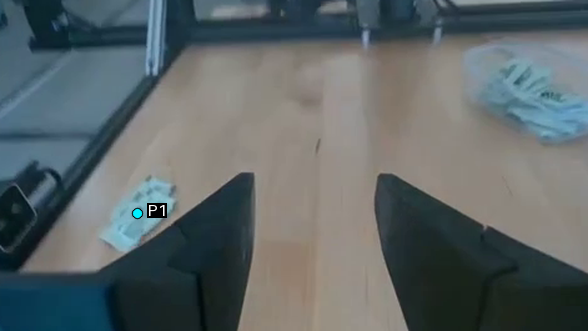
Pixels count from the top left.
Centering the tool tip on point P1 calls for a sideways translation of 13 centimeters left.
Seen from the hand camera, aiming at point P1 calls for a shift down.
